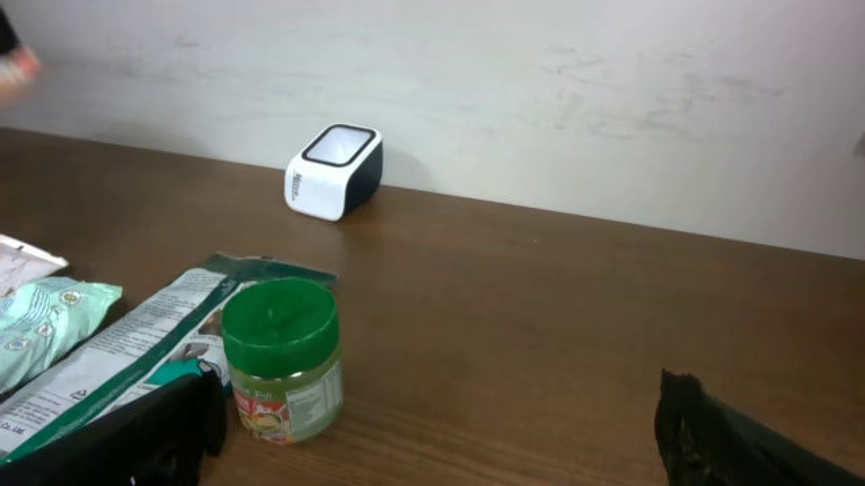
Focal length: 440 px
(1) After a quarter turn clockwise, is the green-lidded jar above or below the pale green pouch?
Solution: Below
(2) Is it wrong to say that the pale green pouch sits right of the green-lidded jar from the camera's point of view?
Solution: Yes
